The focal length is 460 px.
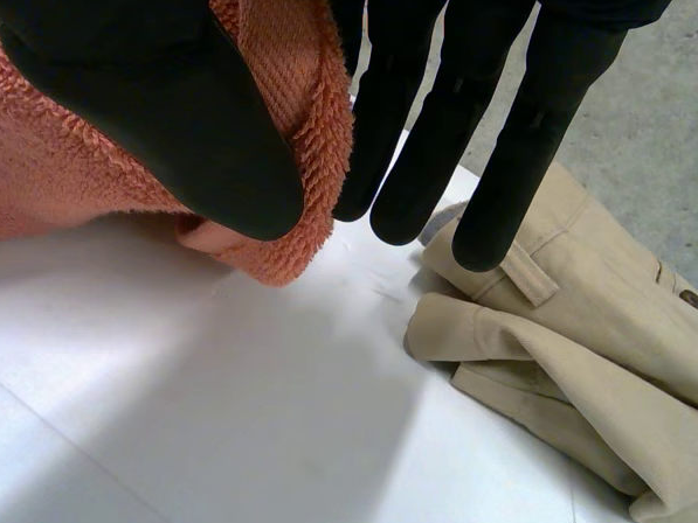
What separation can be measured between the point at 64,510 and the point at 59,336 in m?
0.053

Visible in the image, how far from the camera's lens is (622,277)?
211 millimetres

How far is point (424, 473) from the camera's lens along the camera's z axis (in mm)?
170

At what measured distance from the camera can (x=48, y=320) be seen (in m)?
0.143

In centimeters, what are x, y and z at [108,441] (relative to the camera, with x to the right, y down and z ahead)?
(-6.6, 5.0, 12.4)

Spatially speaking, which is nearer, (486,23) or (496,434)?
(486,23)

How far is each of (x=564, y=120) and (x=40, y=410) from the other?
0.158 metres

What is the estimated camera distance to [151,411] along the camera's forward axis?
0.137 m

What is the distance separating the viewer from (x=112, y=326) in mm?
153

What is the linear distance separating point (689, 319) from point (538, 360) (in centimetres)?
8.4

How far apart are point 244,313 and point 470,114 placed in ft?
0.378

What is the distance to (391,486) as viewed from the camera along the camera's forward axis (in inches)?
6.26

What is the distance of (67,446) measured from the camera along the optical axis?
11.8 cm

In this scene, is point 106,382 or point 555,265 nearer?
point 106,382

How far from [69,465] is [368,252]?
0.190 meters

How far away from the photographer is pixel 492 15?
0.358 feet

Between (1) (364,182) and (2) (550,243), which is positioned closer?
(1) (364,182)

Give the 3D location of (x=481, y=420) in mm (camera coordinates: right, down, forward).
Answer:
(59, 72, 208)

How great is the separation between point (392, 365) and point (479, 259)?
9.8 centimetres

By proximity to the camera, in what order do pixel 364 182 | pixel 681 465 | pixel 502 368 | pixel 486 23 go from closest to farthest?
pixel 486 23 → pixel 364 182 → pixel 681 465 → pixel 502 368

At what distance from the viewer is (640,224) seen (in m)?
0.549

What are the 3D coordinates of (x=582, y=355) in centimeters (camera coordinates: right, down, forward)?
(9.1, 3.7, 18.1)

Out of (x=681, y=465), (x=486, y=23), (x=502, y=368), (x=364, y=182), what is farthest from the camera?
(x=502, y=368)
